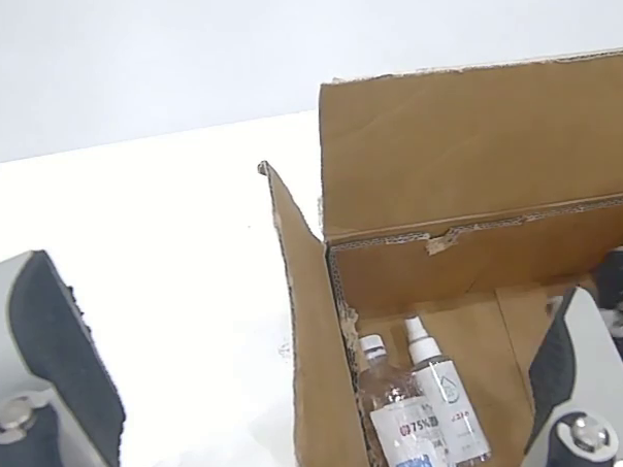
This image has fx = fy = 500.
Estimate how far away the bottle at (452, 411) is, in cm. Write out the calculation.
Real size ≈ 13.8 cm
Edge pixels: (410, 317), (476, 465)
Apparent size = √((476 - 410)² + (465 - 317)²) = 162 px
Distance from the camera = focal length × real size / apparent size = 500 × 13.8 / 162 = 42.6 cm
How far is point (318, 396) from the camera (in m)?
0.220
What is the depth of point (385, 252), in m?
0.369
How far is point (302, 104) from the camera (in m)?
1.389
